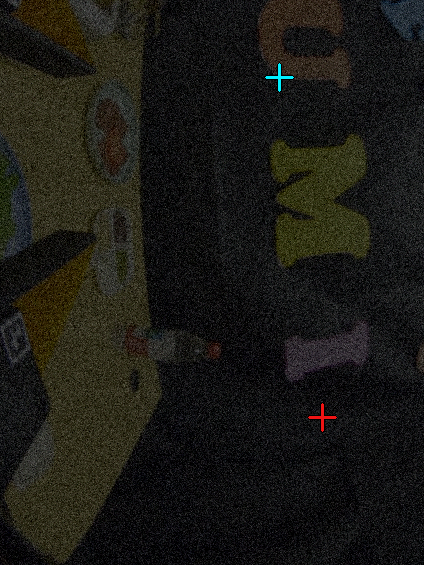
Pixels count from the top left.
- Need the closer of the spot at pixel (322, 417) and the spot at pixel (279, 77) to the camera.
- the spot at pixel (279, 77)
